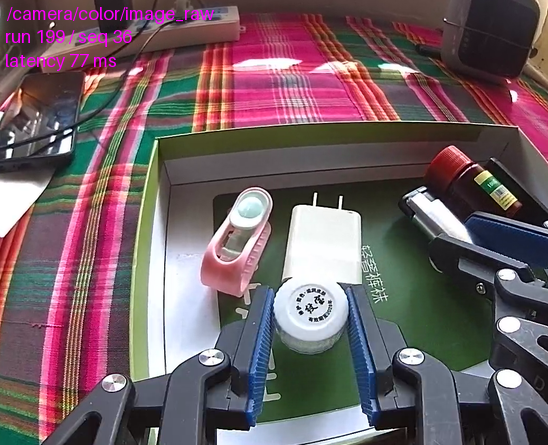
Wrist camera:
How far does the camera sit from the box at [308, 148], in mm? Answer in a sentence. The range from the camera to the box at [308, 148] is 174 millimeters.
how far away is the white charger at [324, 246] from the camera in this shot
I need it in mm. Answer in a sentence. Looking through the camera, the white charger at [324, 246] is about 135 millimeters away.
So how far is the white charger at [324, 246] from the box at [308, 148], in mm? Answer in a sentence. The segment joining the white charger at [324, 246] and the box at [308, 148] has a length of 64 millimeters.
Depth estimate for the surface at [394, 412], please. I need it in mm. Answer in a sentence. The estimated depth of the surface at [394, 412] from the camera is 63 millimeters.
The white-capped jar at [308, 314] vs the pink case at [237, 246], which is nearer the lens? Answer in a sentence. Of the white-capped jar at [308, 314] and the pink case at [237, 246], the shallower in depth is the white-capped jar.
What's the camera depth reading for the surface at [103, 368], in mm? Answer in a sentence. Relative to the camera, the surface at [103, 368] sits at a depth of 119 millimeters.
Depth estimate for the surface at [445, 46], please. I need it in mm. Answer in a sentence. Measured from the camera, the surface at [445, 46] is 296 millimeters away.
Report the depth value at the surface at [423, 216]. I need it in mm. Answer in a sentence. The range from the camera to the surface at [423, 216] is 155 millimeters.
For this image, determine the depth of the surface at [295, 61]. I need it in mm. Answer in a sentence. The camera sees the surface at [295, 61] at a depth of 291 millimeters.
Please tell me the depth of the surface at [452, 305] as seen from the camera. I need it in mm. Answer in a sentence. The surface at [452, 305] lies at roughly 137 millimeters from the camera.
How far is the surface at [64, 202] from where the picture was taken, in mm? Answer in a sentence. The surface at [64, 202] has a depth from the camera of 175 millimeters.
